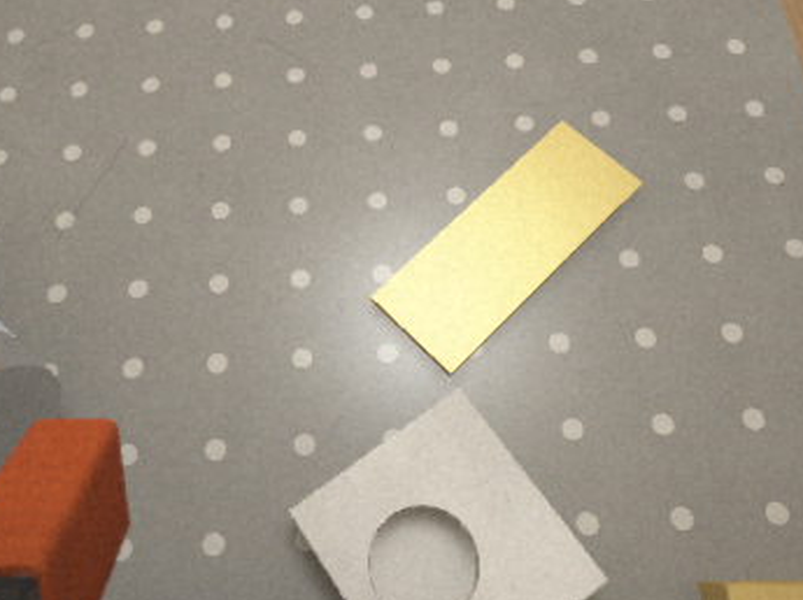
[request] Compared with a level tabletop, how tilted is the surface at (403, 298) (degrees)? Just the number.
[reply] 0
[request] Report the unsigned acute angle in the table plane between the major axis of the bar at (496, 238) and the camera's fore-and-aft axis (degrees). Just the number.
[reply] 42
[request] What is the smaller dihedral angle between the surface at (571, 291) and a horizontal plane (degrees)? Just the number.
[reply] 0
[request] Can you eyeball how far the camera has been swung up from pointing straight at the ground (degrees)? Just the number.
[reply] 20
